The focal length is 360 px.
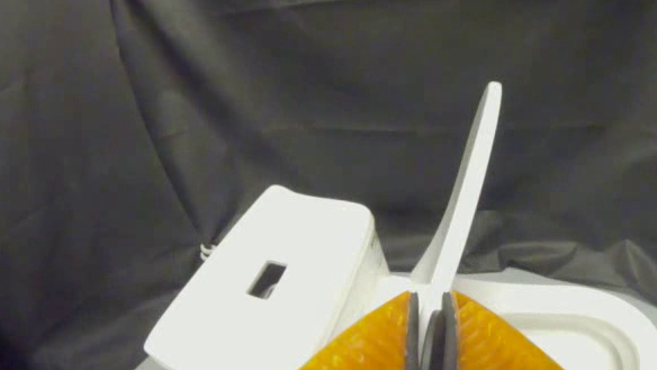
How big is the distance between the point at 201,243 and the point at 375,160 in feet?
2.79

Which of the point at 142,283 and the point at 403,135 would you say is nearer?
the point at 403,135

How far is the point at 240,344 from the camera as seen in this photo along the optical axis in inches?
13.83

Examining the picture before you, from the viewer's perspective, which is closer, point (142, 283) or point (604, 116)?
point (604, 116)

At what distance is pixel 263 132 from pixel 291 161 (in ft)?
0.48

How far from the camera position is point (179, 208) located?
134.1 cm

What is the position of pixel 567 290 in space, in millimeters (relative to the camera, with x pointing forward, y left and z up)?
(476, -373, -214)

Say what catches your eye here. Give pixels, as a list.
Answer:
- white lid [473,174]

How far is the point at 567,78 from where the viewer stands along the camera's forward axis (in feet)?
2.26

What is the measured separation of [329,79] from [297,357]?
32.34 inches

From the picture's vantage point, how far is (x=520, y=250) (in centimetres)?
109.0

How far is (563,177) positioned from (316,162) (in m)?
0.77

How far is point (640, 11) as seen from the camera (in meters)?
0.49

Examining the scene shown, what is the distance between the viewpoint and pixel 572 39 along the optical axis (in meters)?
0.62

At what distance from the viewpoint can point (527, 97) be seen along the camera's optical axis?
2.530 feet

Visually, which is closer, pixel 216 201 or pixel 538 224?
pixel 538 224

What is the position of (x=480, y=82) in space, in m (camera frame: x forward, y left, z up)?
(0.795, -0.364, 0.288)

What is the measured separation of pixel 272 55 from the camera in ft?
3.23
